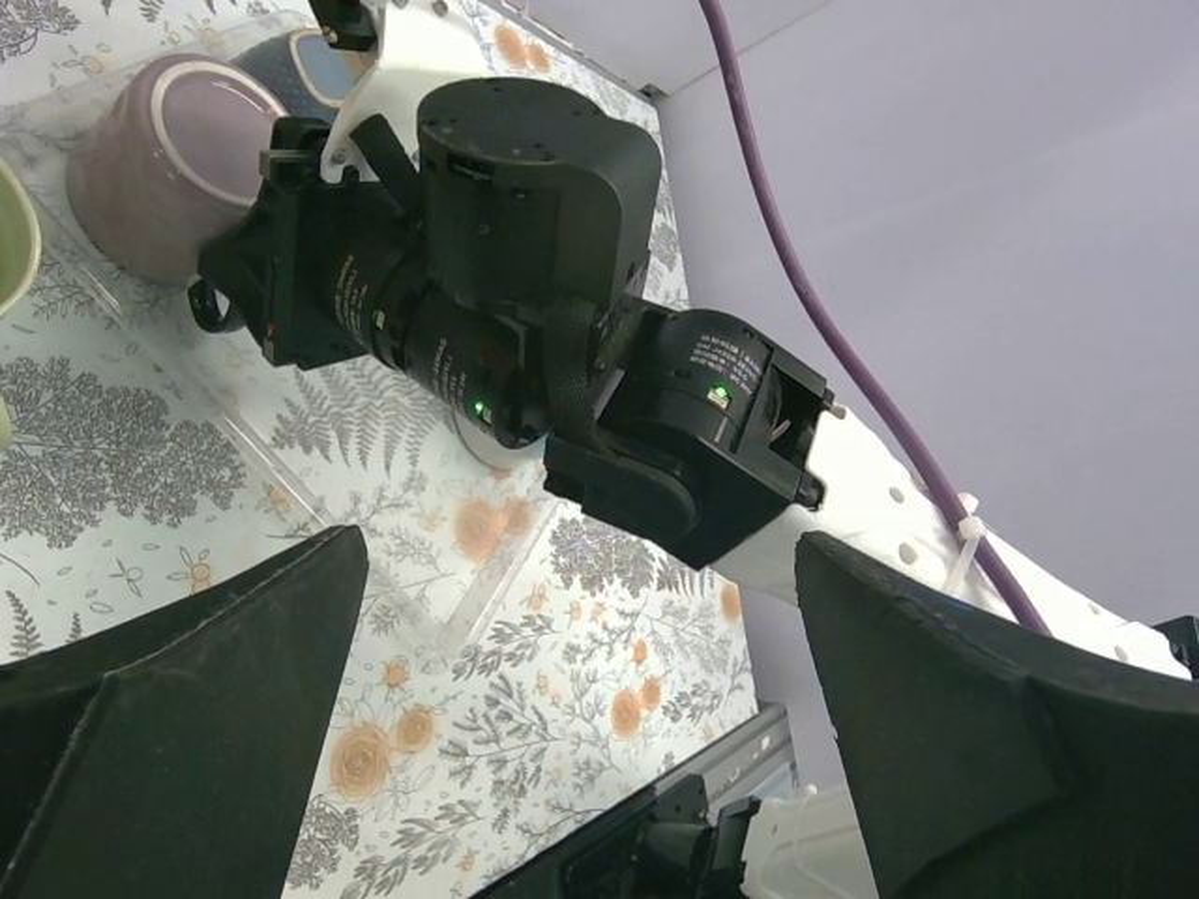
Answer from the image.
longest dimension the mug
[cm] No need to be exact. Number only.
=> 11
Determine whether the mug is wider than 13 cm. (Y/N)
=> N.
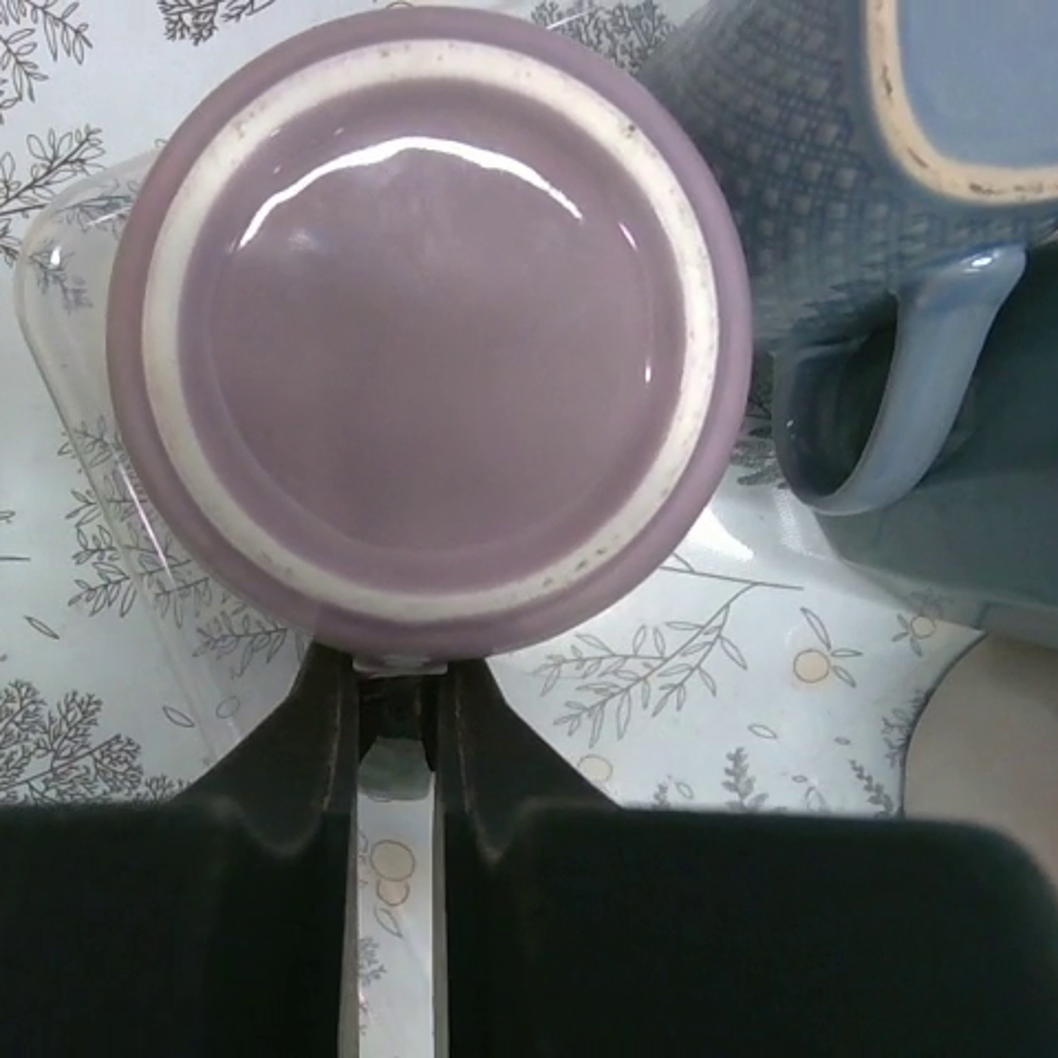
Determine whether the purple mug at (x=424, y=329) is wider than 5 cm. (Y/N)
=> Y.
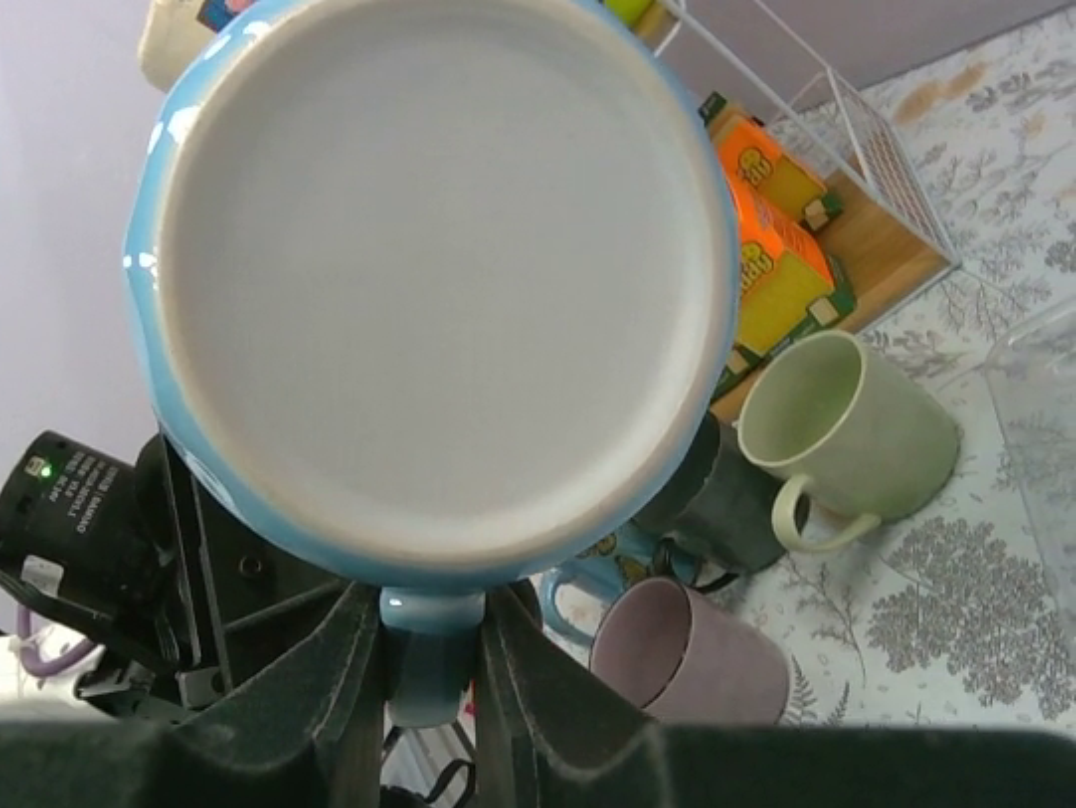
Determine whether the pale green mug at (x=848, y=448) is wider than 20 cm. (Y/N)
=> N.
